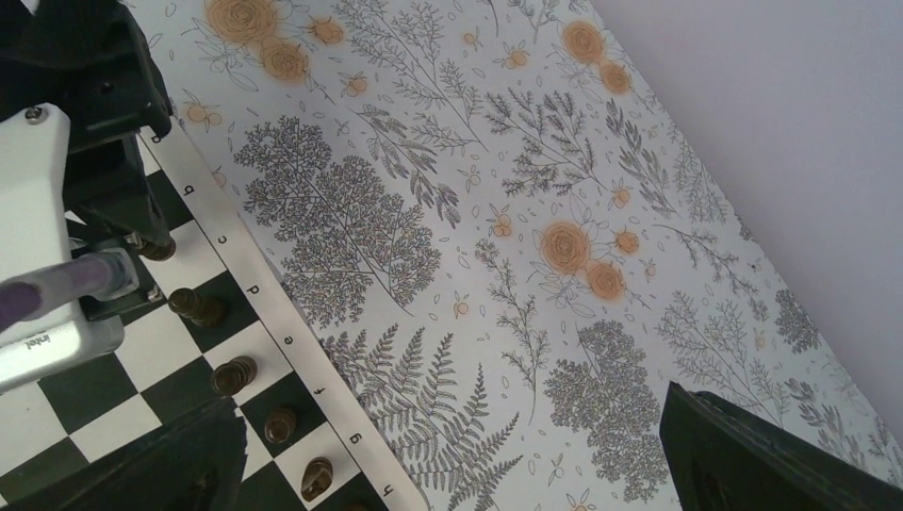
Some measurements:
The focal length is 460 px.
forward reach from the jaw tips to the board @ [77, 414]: 10.8 cm
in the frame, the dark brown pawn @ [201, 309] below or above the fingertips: Above
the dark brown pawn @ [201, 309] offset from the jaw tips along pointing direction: 13.6 cm
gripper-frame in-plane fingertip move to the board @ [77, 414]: Left by 20.9 cm, down by 10.9 cm
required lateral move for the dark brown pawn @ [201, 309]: Left
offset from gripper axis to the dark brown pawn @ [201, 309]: Left by 14.2 cm, down by 5.9 cm
